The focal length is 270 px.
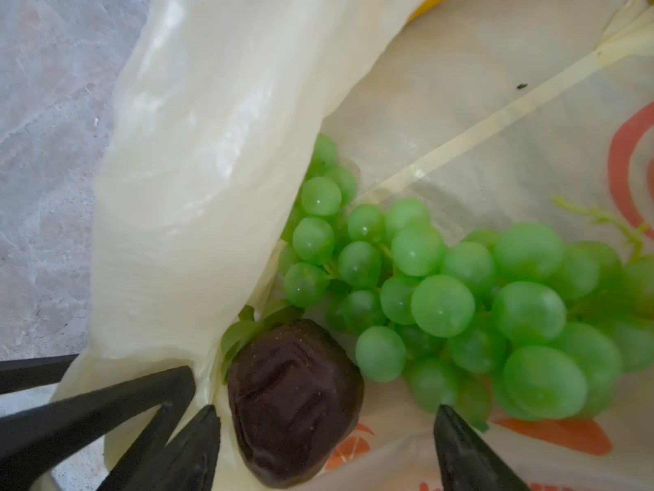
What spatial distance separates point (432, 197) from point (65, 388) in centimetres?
18.2

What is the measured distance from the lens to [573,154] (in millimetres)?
138

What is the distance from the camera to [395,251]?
0.313ft

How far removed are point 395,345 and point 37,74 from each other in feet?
0.91

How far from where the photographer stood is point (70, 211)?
0.18 m

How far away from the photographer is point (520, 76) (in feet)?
0.48

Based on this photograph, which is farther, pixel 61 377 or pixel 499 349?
pixel 61 377

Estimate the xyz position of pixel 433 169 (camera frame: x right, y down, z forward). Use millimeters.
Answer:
(56, -37, 147)

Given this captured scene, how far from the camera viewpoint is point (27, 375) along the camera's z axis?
110 mm

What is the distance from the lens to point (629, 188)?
0.13m

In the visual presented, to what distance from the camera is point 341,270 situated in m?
0.11

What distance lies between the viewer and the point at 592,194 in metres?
0.13

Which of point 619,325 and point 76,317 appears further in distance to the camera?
point 76,317

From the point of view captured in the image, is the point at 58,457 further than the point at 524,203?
No

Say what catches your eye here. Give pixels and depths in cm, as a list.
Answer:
- dark purple-brown fruit (294, 404): 9.5 cm

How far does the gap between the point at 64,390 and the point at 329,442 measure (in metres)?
0.11

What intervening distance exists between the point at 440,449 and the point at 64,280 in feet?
0.75

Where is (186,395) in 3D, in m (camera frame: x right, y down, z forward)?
(-0.059, 0.059, 0.112)
